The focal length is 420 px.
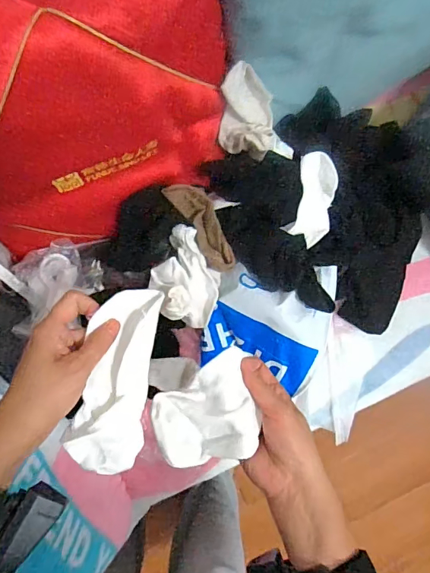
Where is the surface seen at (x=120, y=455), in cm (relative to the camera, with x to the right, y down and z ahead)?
(-7.3, 13.0, 32.7)

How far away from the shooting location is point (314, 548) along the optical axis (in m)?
0.342

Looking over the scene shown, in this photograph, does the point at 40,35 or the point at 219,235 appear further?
the point at 219,235

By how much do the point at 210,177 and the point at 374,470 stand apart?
1050mm

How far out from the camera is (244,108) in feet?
1.626

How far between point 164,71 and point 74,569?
0.548 m

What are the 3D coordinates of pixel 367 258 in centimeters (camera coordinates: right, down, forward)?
(21.9, -4.0, 61.1)

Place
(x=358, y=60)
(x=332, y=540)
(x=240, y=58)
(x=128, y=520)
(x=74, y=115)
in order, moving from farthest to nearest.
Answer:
(x=128, y=520), (x=358, y=60), (x=240, y=58), (x=74, y=115), (x=332, y=540)

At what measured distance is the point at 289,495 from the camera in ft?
1.189

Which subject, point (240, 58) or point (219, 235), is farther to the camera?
point (219, 235)

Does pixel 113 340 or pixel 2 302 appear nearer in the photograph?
pixel 113 340

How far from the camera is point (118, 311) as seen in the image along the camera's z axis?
1.233ft

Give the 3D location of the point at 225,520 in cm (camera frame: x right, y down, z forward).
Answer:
(1.9, 43.7, 79.3)

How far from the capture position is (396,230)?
1.940 ft

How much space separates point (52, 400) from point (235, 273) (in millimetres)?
319

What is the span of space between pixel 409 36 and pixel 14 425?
60.2cm

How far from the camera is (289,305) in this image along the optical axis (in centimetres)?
55.1

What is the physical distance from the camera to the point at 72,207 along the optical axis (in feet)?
1.642

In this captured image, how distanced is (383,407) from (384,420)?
0.139 feet

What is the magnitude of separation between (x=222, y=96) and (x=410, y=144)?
0.267 meters

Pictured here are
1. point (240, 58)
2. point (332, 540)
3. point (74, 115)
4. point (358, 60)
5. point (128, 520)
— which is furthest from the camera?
point (128, 520)

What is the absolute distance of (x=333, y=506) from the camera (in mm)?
351

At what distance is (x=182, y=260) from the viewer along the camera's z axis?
0.564m
